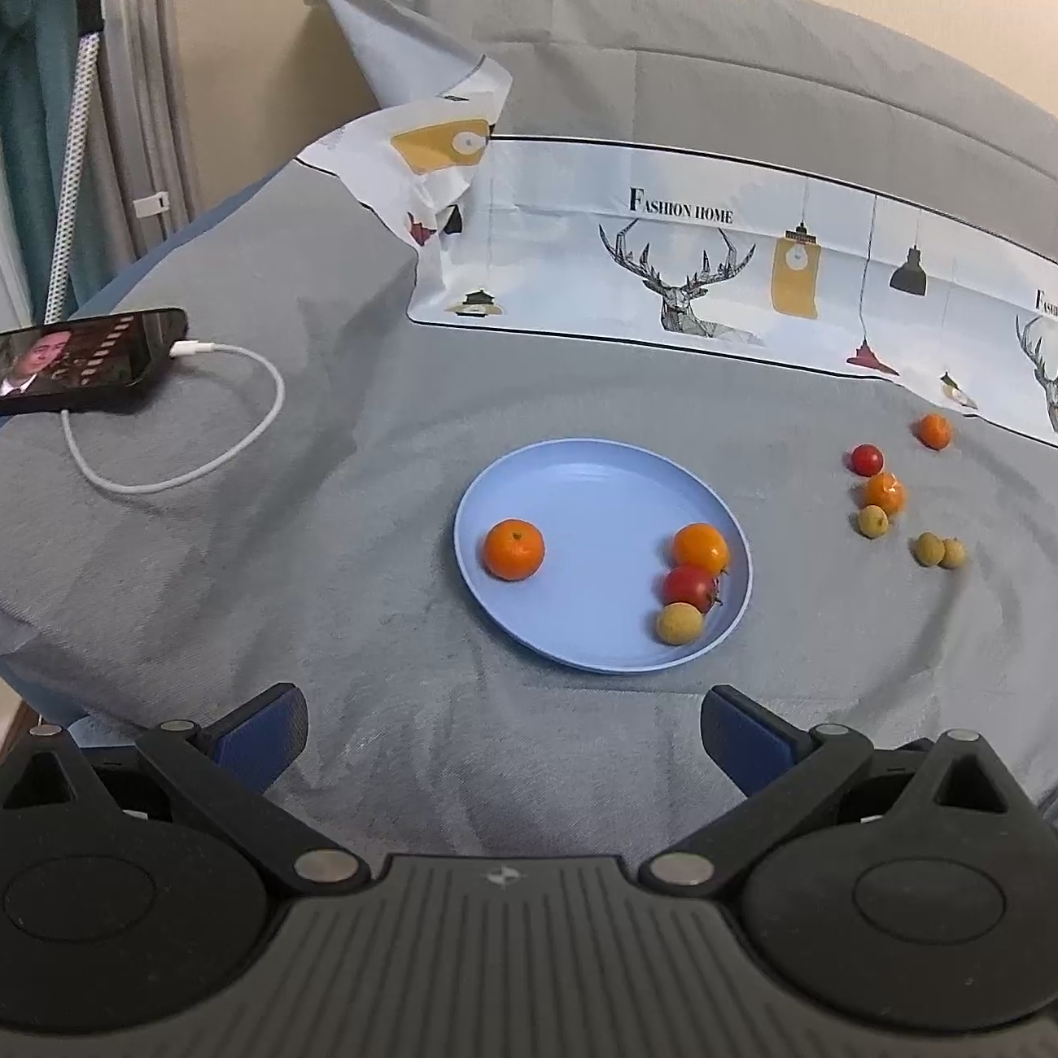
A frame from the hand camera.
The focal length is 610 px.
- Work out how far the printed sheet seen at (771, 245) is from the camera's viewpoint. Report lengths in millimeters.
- Roughly 628 mm
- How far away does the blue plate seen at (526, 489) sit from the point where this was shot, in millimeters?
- Roughly 435 mm
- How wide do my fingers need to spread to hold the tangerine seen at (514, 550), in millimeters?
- Roughly 41 mm
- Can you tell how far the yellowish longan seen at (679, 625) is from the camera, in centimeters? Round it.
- Roughly 36 cm
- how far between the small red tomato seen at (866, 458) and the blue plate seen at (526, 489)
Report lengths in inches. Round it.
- Roughly 13 in
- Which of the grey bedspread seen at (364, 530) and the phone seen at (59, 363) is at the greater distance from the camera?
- The grey bedspread
